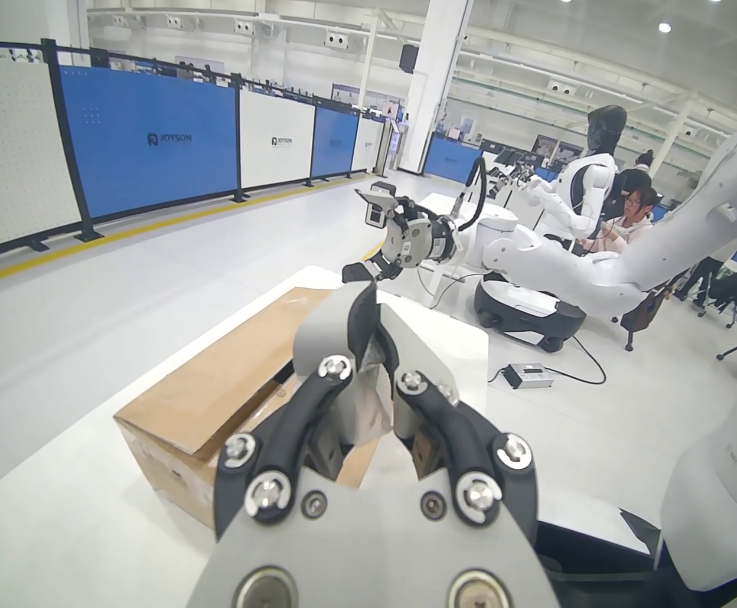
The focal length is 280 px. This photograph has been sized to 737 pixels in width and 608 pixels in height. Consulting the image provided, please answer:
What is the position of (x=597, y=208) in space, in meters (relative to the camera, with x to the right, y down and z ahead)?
(1.191, -0.498, 1.391)

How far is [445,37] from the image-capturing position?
4.455 m

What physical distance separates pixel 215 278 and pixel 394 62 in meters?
5.956

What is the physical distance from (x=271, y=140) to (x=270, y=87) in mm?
487

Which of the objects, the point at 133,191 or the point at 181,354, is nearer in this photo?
the point at 181,354

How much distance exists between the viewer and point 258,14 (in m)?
4.816

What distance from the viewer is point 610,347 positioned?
2162mm

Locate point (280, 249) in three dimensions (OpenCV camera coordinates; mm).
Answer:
(-715, -441, 2306)

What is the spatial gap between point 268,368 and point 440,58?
6.249 meters

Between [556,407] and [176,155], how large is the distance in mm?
3223

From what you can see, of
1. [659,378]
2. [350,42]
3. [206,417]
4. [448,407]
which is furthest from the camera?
[350,42]

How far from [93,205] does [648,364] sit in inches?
167.66

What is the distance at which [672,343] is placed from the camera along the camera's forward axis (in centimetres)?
245.6

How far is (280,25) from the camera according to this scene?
198.62 inches

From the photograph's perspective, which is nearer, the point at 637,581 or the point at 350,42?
the point at 637,581

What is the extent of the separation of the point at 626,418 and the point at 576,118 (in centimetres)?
622.2

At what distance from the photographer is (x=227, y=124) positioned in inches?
99.39

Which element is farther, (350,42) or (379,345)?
(350,42)

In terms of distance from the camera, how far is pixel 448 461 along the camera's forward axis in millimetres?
68

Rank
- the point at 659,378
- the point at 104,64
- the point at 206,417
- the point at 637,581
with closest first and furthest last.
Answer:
the point at 206,417 < the point at 637,581 < the point at 104,64 < the point at 659,378

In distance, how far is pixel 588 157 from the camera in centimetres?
147.2

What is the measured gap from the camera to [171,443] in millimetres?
235

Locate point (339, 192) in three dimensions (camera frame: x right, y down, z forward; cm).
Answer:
(-41.3, -162.6, 411.8)
